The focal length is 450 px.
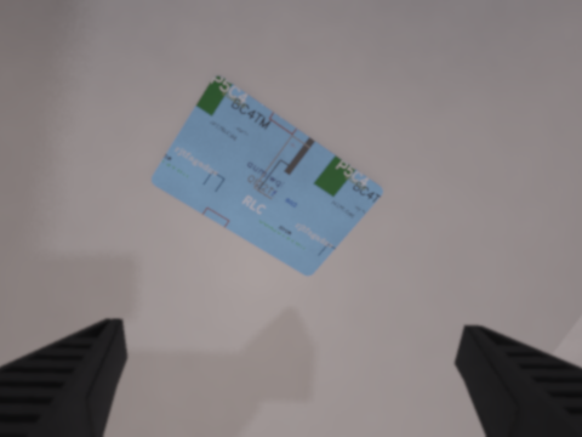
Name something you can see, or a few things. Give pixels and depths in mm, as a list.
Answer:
- card (263,179): 190 mm

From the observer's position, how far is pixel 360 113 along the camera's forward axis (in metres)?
0.182

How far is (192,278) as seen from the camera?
210 millimetres

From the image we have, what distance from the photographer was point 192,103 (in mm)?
175

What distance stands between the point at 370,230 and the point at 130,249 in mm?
110

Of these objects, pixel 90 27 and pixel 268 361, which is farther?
pixel 268 361

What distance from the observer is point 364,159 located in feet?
0.625

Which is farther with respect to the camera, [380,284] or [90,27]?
[380,284]

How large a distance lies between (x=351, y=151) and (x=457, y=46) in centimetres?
5.4

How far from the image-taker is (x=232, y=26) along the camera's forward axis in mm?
164

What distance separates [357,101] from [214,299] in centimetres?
11.2

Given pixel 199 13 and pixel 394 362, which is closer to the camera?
pixel 199 13

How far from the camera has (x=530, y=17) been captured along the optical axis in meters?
0.171

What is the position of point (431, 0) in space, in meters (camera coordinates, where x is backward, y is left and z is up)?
(-0.166, -0.050, 0.078)

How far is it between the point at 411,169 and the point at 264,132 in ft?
0.209

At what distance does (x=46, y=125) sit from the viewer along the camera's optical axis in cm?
17.4

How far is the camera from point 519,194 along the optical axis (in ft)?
0.665

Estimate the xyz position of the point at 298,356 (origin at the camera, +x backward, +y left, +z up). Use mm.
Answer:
(-235, -4, -72)
